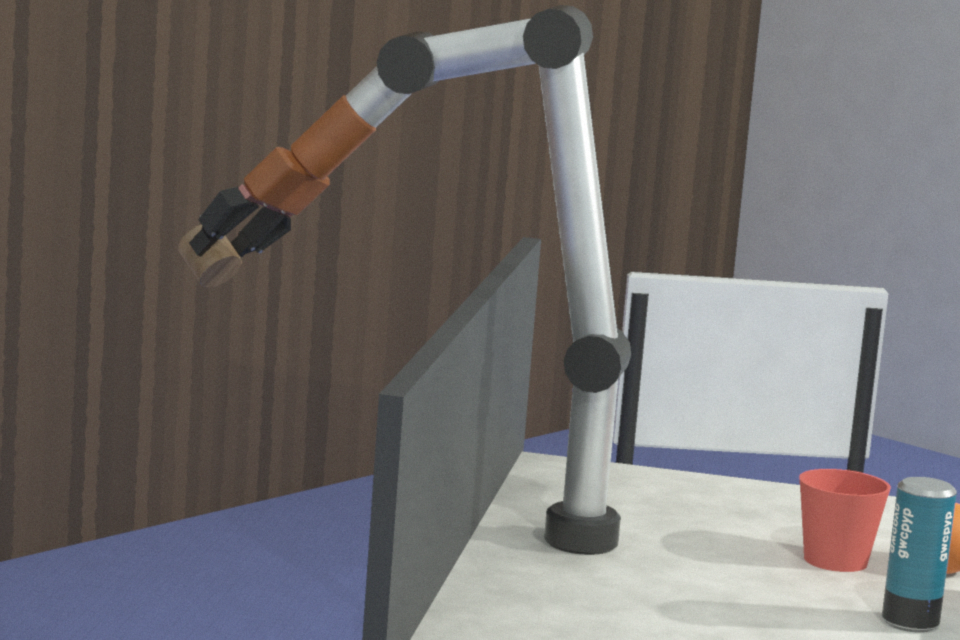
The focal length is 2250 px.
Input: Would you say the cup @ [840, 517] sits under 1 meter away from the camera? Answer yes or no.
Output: no
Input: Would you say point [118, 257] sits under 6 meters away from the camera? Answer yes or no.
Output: yes
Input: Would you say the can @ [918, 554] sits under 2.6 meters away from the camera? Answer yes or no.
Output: yes
